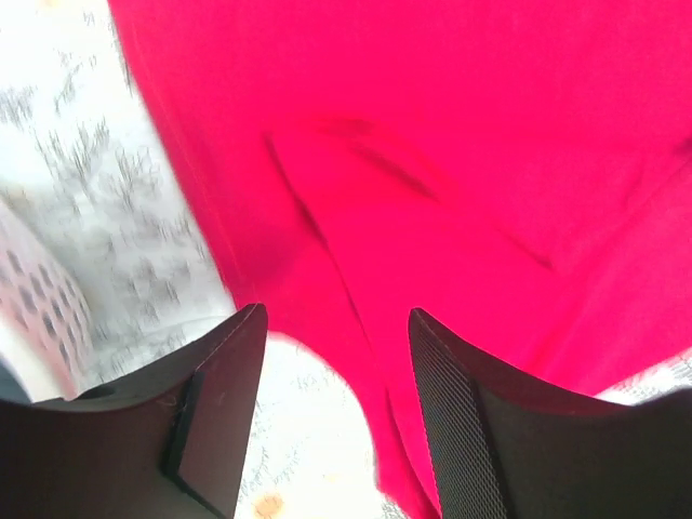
### Please report the distance between the lens and the red cloth located at (433, 161).
20.8 centimeters

